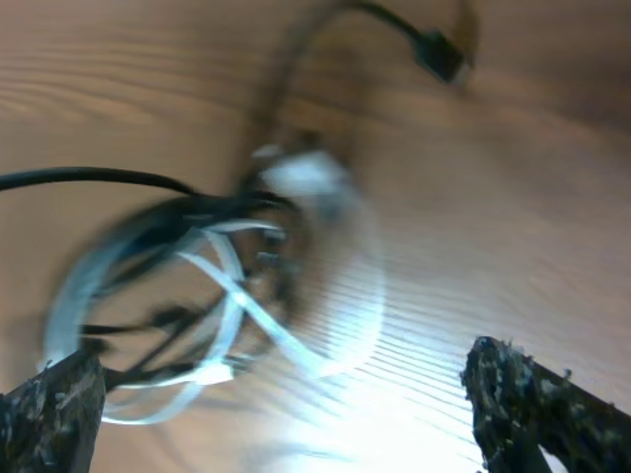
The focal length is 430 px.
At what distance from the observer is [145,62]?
12.77 inches

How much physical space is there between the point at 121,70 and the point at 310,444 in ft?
1.039

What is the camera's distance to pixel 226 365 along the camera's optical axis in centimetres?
28.4

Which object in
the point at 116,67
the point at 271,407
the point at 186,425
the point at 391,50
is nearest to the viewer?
the point at 391,50

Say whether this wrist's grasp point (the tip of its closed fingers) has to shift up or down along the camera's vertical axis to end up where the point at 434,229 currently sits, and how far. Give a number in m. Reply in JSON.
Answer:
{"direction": "up", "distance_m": 0.038}

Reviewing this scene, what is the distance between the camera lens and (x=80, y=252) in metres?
0.357

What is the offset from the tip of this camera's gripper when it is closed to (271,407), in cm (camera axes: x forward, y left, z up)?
(17.4, 1.9, -7.4)

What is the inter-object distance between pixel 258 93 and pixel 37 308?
30.4 centimetres

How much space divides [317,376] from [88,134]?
11.10 inches

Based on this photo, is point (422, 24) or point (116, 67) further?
point (116, 67)

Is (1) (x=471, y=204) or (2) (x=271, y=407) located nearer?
(1) (x=471, y=204)

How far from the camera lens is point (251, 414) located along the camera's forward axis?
10.83 inches

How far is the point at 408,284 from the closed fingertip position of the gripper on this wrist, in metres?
0.150

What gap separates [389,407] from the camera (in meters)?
0.235

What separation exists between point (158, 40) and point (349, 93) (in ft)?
0.563

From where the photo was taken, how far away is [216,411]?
28.8cm

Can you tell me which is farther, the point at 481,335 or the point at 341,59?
the point at 341,59

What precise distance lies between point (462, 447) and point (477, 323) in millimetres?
63

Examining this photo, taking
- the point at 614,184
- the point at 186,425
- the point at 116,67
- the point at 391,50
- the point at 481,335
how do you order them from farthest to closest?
the point at 116,67, the point at 186,425, the point at 391,50, the point at 481,335, the point at 614,184

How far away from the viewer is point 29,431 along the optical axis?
0.216 ft

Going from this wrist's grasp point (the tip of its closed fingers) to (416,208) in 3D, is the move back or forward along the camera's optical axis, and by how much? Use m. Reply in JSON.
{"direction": "forward", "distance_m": 0.136}

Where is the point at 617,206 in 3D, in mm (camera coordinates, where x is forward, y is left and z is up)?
(194, -128, 13)

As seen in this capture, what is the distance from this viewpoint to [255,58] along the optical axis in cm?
27.7

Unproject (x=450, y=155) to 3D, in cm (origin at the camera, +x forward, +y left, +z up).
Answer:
(22.4, -6.8, 4.1)

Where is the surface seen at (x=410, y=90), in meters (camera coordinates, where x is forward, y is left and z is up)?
(0.233, -0.050, 0.078)

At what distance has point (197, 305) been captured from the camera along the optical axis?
296mm

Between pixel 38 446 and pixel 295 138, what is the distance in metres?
0.219
